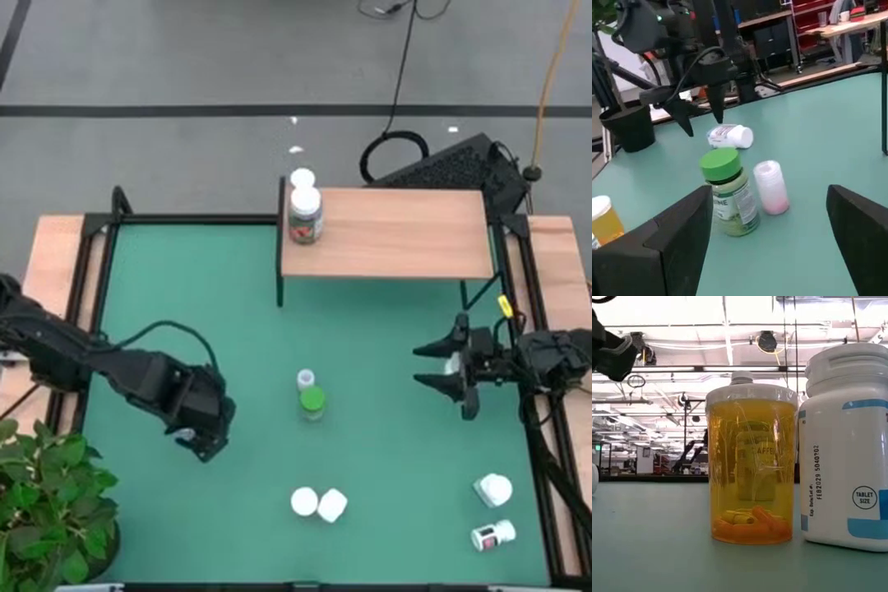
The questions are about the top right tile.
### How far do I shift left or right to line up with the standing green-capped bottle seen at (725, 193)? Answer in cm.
Left 3.0 centimeters.

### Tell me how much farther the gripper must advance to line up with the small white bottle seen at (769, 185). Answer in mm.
178 millimeters.

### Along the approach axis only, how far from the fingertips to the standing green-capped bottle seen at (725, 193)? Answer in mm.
154 millimeters.

